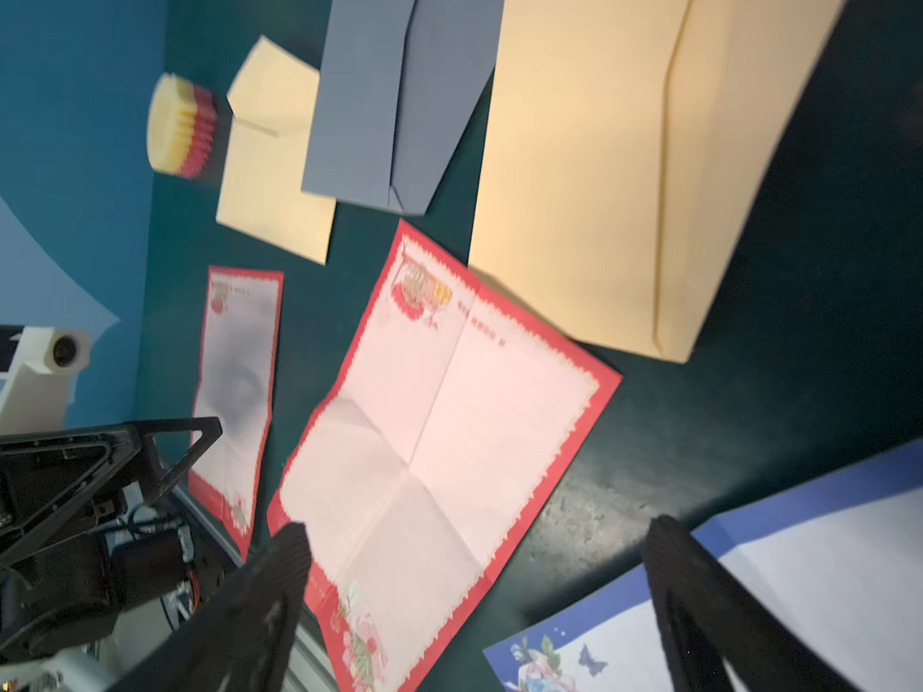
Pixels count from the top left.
If only the left half of the picture were kept, would the envelope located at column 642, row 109 be cropped out? Answer in JSON.
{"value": "yes"}
To make more packing room between the gripper and the envelope, which direction should the envelope be pushed, as seen from the camera, right or left? Answer in JSON.
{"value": "right"}
